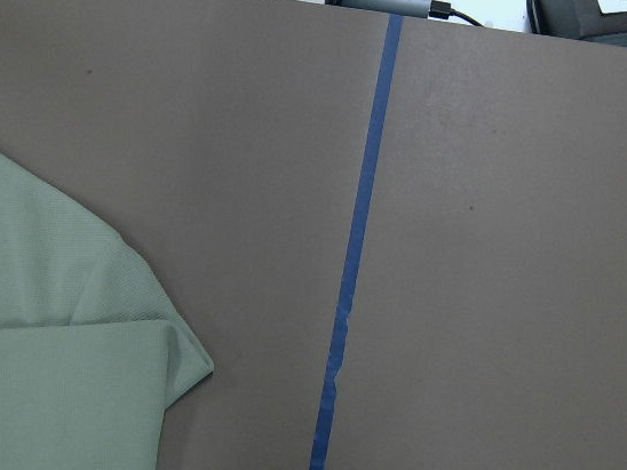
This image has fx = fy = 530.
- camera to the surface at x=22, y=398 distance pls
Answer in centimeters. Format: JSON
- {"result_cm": 36.2}
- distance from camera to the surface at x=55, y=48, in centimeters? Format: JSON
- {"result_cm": 40.5}
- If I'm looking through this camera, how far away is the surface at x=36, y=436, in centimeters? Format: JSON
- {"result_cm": 35.8}
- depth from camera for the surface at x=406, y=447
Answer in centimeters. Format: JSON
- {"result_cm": 34.5}
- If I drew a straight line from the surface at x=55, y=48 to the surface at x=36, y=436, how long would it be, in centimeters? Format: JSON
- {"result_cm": 27.9}
